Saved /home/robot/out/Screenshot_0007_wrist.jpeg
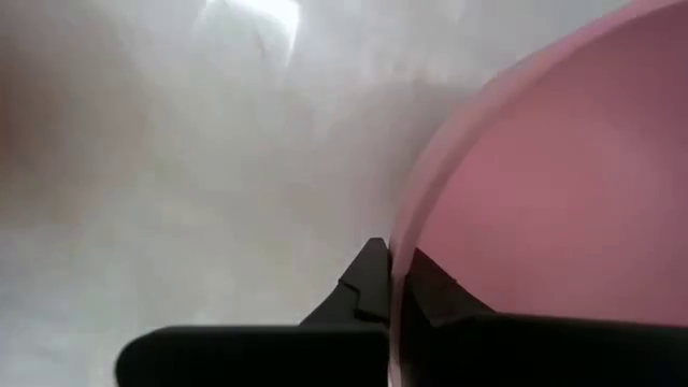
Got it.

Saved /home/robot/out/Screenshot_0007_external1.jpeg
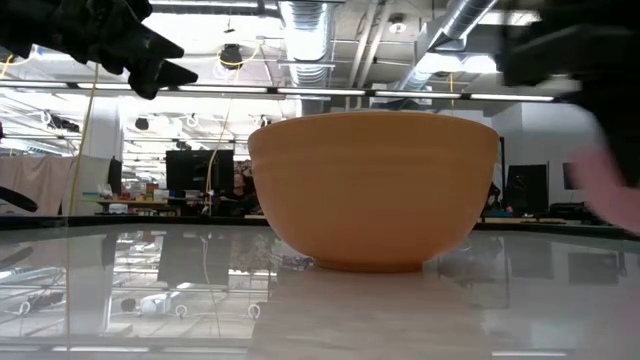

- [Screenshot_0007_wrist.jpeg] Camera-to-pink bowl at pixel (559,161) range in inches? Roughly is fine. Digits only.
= 5
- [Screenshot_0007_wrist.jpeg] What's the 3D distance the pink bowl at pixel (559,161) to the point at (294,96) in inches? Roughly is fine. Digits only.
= 4
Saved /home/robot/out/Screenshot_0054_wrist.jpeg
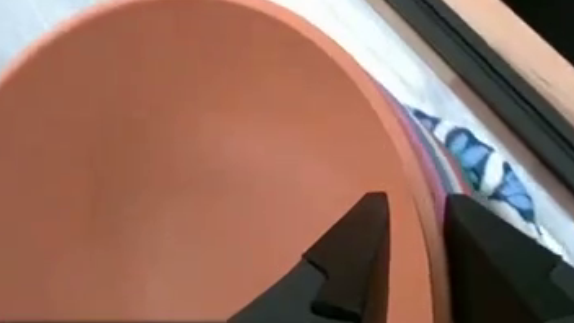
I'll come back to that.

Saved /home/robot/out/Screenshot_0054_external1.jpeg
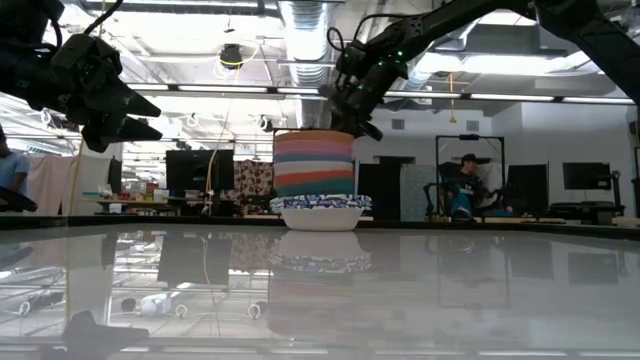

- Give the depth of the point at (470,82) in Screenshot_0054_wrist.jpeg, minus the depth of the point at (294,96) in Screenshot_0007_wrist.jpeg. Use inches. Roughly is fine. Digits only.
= 5
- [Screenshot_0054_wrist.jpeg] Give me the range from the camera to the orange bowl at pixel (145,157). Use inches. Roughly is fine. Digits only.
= 7
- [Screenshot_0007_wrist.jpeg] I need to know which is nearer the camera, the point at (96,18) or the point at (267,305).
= point at (96,18)
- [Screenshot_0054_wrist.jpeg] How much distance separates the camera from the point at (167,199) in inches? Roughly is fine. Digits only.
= 7
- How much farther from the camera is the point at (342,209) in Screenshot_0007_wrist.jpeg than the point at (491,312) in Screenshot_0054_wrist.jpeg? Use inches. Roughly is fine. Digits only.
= 4
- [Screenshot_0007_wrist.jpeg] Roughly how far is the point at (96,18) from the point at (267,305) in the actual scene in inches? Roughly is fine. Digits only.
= 5
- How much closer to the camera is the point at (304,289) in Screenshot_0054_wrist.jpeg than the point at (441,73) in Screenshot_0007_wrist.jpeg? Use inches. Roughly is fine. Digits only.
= 4
